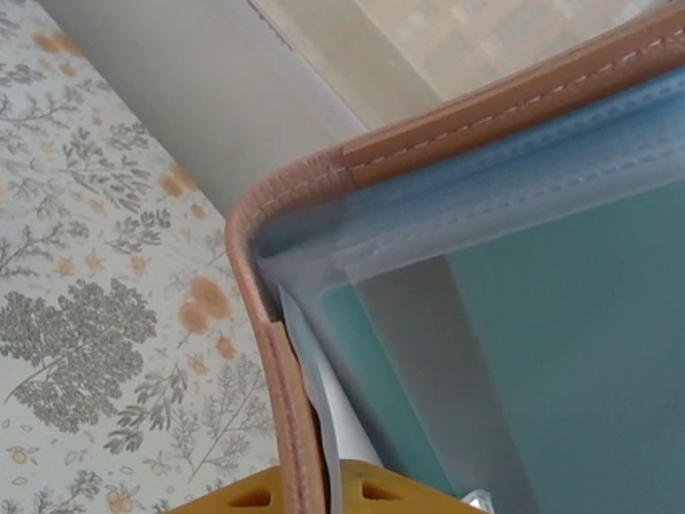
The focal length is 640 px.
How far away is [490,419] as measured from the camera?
11.0cm

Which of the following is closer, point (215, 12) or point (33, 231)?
point (33, 231)

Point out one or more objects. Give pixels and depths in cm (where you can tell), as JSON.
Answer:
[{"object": "teal credit card", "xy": [601, 358]}, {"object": "card holder", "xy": [553, 84], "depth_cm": 8.1}]

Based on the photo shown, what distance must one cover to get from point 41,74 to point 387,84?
364mm

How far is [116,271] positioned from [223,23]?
369 mm

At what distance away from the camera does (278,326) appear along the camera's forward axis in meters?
0.078

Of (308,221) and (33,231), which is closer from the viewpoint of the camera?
(308,221)

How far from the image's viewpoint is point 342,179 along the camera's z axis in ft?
0.283

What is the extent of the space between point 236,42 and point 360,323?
70.8 cm

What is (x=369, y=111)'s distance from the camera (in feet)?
2.392

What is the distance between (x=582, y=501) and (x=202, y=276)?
0.504m

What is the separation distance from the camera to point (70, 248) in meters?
0.484

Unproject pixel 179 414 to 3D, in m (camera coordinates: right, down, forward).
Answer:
(-0.121, 0.117, 0.462)

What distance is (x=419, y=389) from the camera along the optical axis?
0.343 ft

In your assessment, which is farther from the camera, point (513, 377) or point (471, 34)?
point (471, 34)

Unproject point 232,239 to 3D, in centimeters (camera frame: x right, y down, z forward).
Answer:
(-1.5, -0.2, 8.5)

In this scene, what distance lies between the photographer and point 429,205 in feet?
0.281

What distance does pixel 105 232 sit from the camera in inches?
20.83
